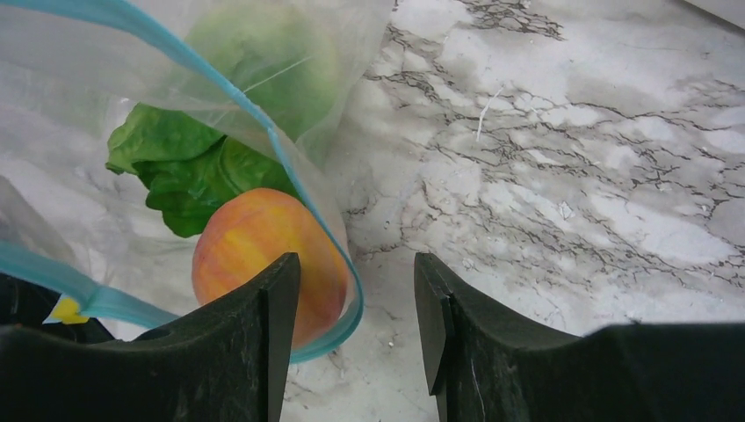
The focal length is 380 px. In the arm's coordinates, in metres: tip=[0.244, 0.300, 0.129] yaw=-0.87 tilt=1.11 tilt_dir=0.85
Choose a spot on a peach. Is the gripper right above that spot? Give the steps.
Peach: at (262, 226)
Spot straight below the gripper: (413, 275)
Offset right in the picture ≈ -0.040 m
Offset up in the picture ≈ 0.015 m
Picture right, in the arm's axes = (cos(yaw), sin(yaw)) = (cos(-0.87), sin(-0.87)) = (0.645, -0.764)
Picture up, in the arm's axes = (-sin(yaw), cos(yaw)) = (0.764, 0.645)
Move = offset right × picture right + offset up × picture up = -0.040 × (0.645, -0.764) + 0.015 × (0.764, 0.645) = (-0.014, 0.040) m
New position = tip + move = (0.244, 0.300) + (-0.014, 0.040) = (0.230, 0.340) m
Distance to move = √((-0.014)² + 0.040²) = 0.042 m
Lined up (within 0.02 m)? 0.042 ≥ 0.02, so no
